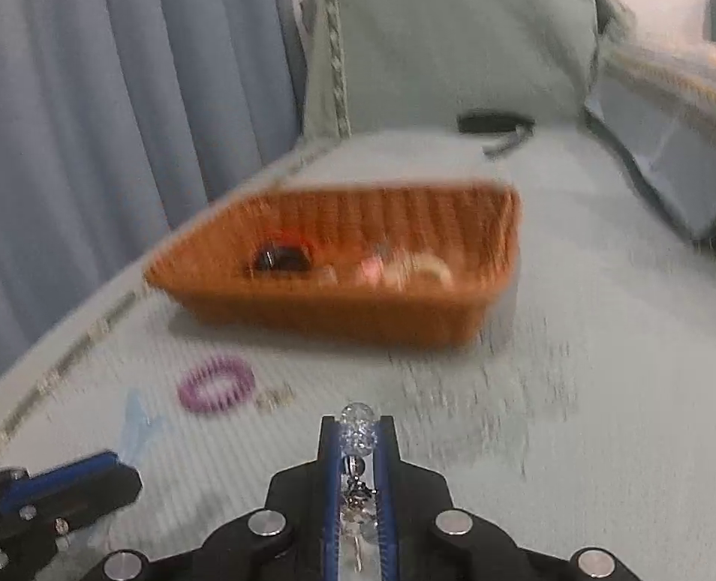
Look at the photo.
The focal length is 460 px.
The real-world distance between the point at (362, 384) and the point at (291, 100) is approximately 111.6 cm.
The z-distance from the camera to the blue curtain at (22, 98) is 47.8 cm.
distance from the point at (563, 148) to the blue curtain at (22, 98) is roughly 89.4 cm
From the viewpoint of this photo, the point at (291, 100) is 121.7 cm away.
